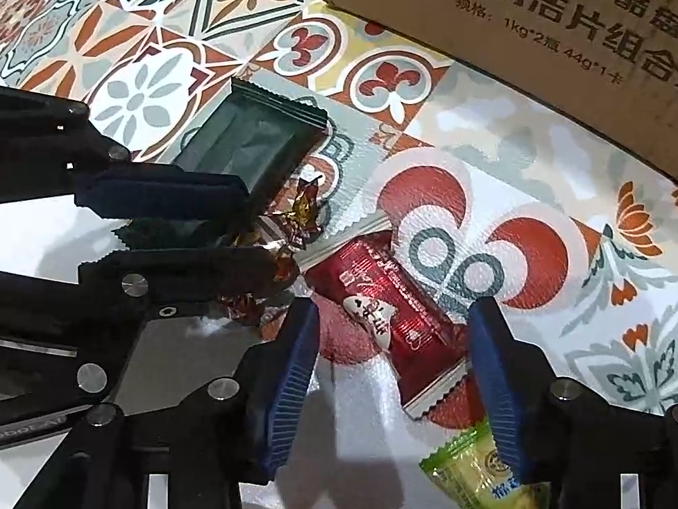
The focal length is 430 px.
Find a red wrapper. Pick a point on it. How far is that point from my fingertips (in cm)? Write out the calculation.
Where the fingertips would meet: pixel (396, 311), depth ≈ 12.9 cm
Red wrapper: pixel (357, 273), depth ≈ 13.2 cm
Forward = object depth - fingertip depth = 13.2 - 12.9 = 0.3 cm
Right of the fingertips ≈ -1.2 cm
Down from the fingertips ≈ -1.1 cm
Total distance = √(forward² + right² + down²) = √(0.3² + (-1.2)² + (-1.1)²) = 1.7 cm
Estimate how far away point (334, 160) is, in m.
0.172
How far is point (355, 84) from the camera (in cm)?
19.1
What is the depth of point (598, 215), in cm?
15.6
